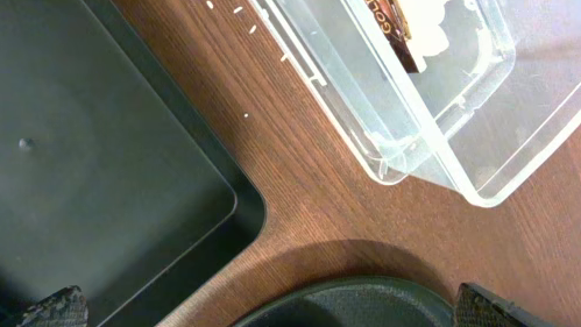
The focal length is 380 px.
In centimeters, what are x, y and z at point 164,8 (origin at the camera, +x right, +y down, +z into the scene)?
(-8.4, -10.4, 25.1)

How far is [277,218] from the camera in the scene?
0.996 feet

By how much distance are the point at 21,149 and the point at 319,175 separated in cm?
21.1

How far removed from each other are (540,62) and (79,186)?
0.375 m

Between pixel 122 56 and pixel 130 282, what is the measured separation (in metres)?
0.156

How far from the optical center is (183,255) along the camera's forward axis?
0.275 metres

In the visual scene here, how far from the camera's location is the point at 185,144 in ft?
0.872

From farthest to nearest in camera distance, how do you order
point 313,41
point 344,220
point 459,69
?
point 459,69 → point 344,220 → point 313,41

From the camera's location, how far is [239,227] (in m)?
0.275

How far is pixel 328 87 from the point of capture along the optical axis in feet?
0.997

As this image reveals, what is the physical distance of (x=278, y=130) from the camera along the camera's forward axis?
0.965 feet

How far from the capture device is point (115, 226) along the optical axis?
10.00 inches

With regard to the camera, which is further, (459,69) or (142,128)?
(459,69)

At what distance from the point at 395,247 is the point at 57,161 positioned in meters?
0.286

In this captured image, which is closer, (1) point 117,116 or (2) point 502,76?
(1) point 117,116

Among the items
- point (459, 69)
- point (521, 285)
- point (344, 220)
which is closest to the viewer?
point (344, 220)

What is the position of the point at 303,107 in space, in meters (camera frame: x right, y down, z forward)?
(0.010, -0.044, 0.300)

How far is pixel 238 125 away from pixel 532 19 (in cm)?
26.5

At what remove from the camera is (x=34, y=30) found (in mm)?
221

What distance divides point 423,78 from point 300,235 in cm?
17.3

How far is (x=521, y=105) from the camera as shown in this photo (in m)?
0.304

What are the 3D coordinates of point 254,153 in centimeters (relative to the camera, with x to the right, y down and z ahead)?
(-2.8, -0.8, 28.8)

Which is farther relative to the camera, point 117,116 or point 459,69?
point 459,69
